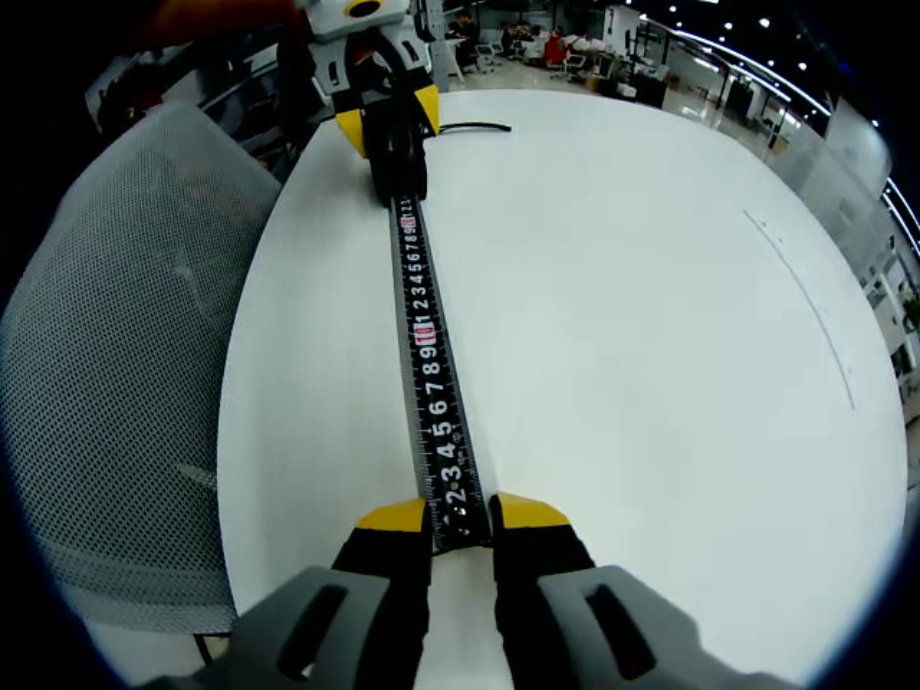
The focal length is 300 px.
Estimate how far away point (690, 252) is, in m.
0.20
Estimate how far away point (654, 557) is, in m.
0.11
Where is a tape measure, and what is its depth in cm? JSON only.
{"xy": [442, 449], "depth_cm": 12.6}
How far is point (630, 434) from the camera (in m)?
0.14
